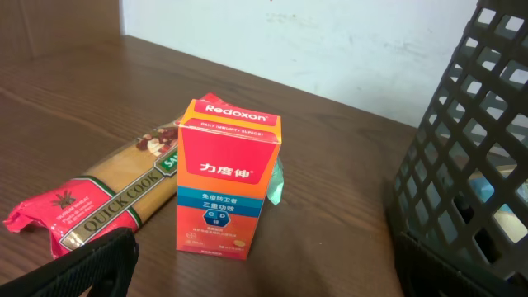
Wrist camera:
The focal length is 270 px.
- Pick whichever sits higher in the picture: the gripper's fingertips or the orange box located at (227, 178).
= the orange box located at (227, 178)
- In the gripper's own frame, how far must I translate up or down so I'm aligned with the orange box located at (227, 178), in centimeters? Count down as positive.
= 3.4
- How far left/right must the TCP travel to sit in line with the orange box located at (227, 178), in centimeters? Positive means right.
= -2.8
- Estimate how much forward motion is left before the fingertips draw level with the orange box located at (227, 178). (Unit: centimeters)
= 9.6
